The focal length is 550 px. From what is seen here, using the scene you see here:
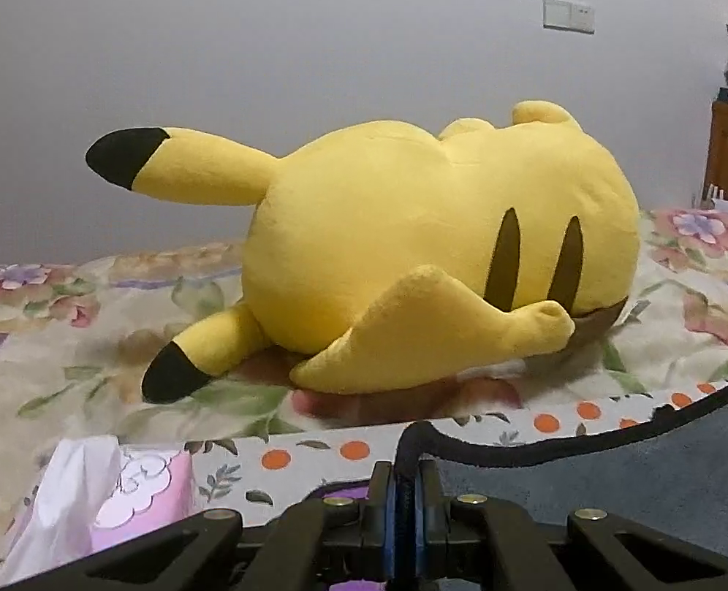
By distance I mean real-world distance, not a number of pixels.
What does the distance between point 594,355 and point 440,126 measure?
111.0cm

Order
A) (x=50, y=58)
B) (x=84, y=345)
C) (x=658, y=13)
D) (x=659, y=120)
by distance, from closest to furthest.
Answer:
(x=84, y=345) < (x=50, y=58) < (x=658, y=13) < (x=659, y=120)

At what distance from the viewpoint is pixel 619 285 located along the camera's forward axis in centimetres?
48.1

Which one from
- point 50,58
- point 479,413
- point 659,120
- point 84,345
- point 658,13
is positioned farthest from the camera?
point 659,120

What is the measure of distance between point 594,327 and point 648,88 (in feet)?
4.66

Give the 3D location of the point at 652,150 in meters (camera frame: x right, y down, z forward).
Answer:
(0.943, -0.505, 1.587)

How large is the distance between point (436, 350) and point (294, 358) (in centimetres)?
17.5

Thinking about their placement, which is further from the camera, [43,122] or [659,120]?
[659,120]

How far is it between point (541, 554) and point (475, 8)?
62.06 inches

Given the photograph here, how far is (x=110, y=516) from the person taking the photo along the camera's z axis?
9.47 inches

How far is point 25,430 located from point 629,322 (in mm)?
652

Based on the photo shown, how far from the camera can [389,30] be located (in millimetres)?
1371

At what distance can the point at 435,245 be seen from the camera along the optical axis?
44.7 centimetres

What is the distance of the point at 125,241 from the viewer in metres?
1.51

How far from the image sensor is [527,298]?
0.47 metres

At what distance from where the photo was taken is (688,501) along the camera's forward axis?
0.608 feet

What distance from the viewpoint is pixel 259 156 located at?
0.46 metres

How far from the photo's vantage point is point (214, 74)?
1359 millimetres

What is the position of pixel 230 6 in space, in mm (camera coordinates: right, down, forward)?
(-369, -783, 1288)

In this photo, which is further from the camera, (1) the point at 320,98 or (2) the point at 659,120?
(2) the point at 659,120

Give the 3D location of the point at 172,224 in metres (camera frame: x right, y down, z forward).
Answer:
(-0.557, -0.213, 1.511)

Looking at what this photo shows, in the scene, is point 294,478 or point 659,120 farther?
point 659,120

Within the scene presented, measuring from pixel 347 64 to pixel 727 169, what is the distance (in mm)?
1287
